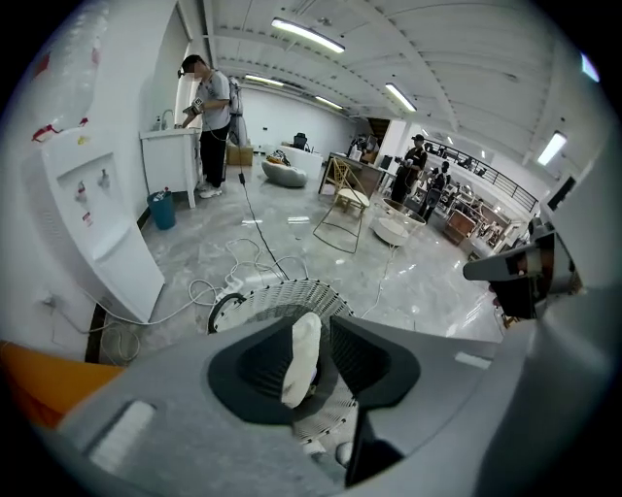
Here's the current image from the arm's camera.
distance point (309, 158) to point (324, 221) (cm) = 205.2
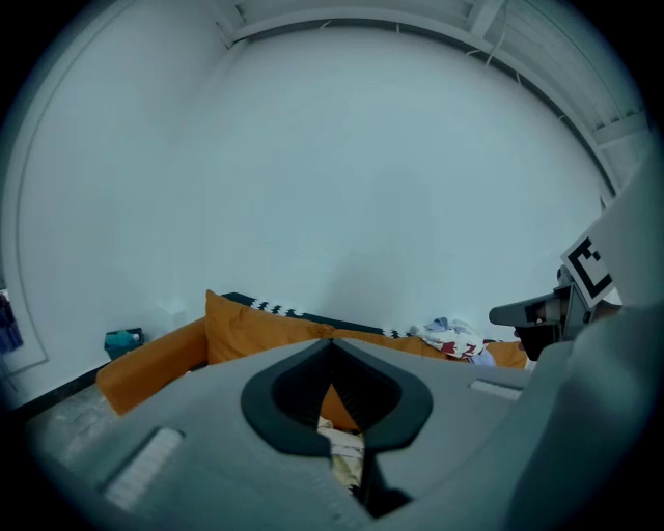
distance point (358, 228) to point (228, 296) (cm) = 70.9
